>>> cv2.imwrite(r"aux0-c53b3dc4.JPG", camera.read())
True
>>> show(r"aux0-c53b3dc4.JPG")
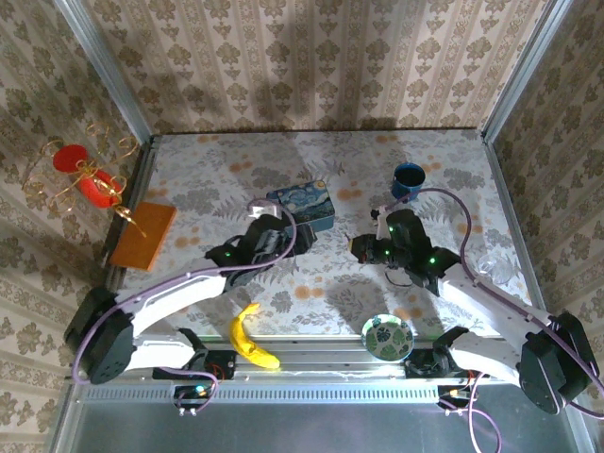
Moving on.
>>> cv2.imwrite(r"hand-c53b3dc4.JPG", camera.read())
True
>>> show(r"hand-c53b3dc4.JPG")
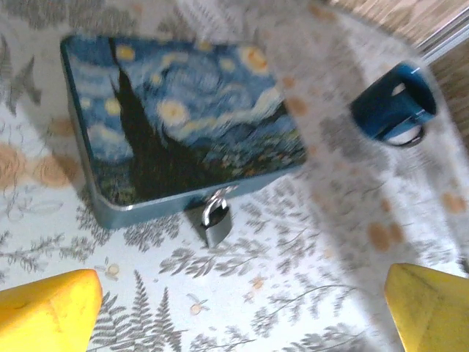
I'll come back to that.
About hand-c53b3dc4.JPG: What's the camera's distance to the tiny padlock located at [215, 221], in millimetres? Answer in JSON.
{"value_mm": 241}
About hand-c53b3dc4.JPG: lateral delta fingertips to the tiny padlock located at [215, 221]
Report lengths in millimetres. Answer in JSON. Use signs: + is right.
{"right_mm": -20}
